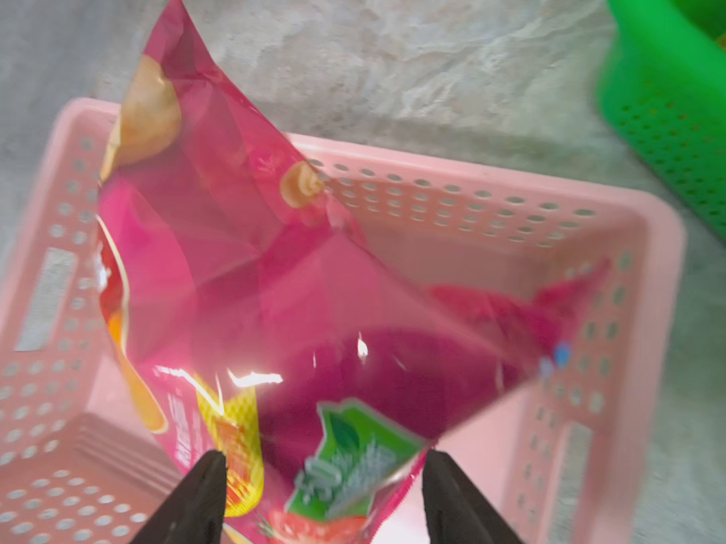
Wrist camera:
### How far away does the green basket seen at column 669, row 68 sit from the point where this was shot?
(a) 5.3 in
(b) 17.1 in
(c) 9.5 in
a

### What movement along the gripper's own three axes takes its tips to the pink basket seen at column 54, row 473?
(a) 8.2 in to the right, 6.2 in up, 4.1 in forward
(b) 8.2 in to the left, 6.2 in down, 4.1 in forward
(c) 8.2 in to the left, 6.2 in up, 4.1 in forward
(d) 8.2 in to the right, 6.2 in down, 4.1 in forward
b

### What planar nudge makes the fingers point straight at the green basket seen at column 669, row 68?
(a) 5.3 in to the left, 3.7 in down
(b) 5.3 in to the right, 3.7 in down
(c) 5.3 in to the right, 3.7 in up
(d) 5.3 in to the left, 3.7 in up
c

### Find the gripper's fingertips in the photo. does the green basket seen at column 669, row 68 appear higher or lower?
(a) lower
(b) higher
b

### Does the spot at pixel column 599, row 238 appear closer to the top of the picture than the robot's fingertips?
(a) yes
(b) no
a

